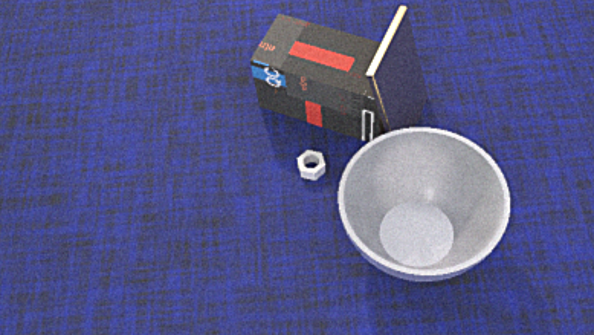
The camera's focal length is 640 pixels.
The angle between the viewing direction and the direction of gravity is 33°.
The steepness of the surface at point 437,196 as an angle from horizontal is 50°.
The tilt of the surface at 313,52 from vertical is 90°.
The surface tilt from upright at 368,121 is 0°.
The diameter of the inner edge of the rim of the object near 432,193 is 8.6 cm.
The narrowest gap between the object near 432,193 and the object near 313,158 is 3.6 cm.
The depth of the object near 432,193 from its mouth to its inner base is 4.3 cm.
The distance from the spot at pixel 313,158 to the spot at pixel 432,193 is 7.9 cm.
